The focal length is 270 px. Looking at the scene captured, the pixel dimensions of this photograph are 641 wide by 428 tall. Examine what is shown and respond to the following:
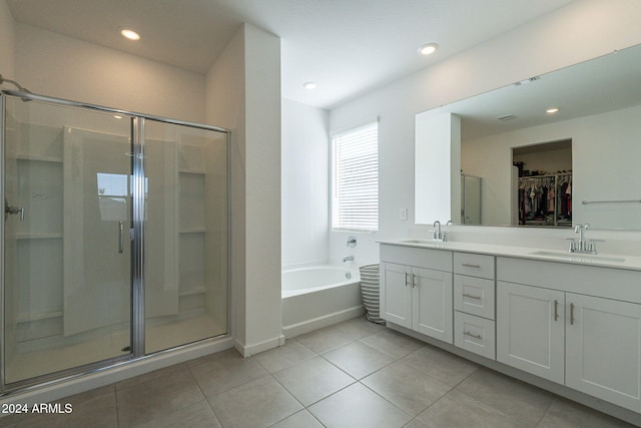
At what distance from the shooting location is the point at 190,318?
2600 mm

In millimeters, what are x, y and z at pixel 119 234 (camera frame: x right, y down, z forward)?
(-1611, 161, 2205)

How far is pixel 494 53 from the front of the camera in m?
2.29

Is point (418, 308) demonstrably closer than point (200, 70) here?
Yes

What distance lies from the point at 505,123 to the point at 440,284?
4.80 ft

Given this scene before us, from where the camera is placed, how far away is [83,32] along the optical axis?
2275 millimetres

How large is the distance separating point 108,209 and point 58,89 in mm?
1151

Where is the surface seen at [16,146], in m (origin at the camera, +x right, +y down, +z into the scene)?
(-2.07, -0.46, 1.87)

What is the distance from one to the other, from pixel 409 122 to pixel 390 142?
304 mm

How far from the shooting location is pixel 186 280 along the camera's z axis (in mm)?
2609

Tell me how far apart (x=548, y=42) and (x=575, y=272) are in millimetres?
1664

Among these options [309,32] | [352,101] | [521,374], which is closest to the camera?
[521,374]

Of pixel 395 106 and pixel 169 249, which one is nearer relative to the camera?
pixel 169 249

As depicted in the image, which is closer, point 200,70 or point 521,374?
point 521,374

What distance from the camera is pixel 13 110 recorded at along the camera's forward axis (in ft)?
5.81

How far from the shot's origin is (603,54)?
1812 millimetres

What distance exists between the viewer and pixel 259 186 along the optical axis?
2270mm

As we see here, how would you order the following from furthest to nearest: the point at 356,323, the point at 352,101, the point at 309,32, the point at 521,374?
the point at 352,101
the point at 356,323
the point at 309,32
the point at 521,374

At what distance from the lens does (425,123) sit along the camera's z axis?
2.82m

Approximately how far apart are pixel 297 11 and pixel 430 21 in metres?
1.00

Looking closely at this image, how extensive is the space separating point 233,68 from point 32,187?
1.73 m

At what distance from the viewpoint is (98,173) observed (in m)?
2.18

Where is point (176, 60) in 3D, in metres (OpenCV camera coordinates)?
(-1.43, -1.52, 2.73)
